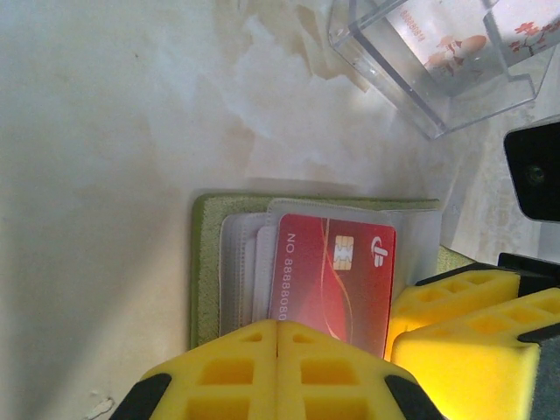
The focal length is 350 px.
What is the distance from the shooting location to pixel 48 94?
6.2 cm

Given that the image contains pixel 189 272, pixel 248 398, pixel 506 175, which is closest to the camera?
pixel 248 398

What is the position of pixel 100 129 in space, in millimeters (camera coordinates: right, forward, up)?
(-35, 69, 17)

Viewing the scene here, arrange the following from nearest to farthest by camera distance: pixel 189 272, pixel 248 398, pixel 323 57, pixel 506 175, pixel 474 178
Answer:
1. pixel 248 398
2. pixel 189 272
3. pixel 323 57
4. pixel 474 178
5. pixel 506 175

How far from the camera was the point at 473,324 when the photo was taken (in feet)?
0.365

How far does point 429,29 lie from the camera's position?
0.138m

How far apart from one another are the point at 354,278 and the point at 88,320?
77 millimetres

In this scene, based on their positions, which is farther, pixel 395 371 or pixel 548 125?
pixel 548 125

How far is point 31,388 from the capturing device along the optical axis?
0.064 m

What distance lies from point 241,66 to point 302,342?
73 millimetres

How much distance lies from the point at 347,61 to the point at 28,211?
0.113 metres

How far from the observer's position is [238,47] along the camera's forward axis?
0.302ft

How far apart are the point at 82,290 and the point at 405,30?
0.146 meters

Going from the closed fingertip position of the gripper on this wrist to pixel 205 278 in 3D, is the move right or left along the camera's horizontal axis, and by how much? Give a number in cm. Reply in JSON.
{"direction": "left", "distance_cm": 1.8}

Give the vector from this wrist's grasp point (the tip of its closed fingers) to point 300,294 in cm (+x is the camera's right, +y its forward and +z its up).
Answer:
(0.7, 0.5, 1.1)

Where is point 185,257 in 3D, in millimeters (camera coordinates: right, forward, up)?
(-22, 86, -11)

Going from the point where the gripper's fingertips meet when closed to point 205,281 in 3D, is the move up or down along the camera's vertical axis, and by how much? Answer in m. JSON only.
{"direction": "up", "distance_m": 0.017}

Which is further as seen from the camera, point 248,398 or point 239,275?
point 239,275

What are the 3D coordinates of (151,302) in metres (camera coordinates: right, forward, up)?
(-0.029, 0.080, -0.021)

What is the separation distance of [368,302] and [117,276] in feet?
0.263

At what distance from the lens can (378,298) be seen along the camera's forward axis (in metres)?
0.120

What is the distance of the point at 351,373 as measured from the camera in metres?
0.069

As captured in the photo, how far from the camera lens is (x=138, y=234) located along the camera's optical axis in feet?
0.252

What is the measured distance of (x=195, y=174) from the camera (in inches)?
3.38

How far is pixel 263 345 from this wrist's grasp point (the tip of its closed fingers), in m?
0.018

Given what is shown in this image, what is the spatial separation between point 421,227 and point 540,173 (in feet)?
0.174

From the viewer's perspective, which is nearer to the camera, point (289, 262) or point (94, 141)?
point (94, 141)
